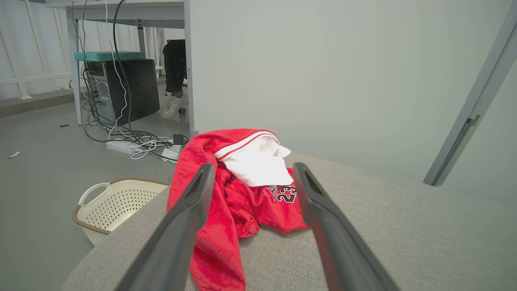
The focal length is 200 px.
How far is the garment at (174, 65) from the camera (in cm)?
155.8
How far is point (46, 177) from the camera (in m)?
0.993
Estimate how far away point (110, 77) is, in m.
1.323
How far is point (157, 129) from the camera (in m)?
1.612
